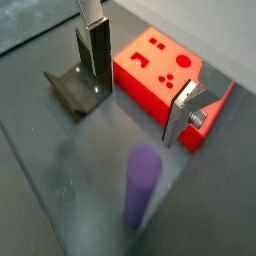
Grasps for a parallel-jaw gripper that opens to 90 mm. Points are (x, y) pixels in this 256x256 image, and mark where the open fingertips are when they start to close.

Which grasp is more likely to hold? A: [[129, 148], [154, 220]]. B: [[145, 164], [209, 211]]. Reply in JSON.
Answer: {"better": "A", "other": "finger_hits_object"}

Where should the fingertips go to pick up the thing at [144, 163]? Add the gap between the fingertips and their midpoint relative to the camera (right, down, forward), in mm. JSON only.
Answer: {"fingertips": [[116, 170], [165, 191]], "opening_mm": 53, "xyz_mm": [16, 42, 163]}

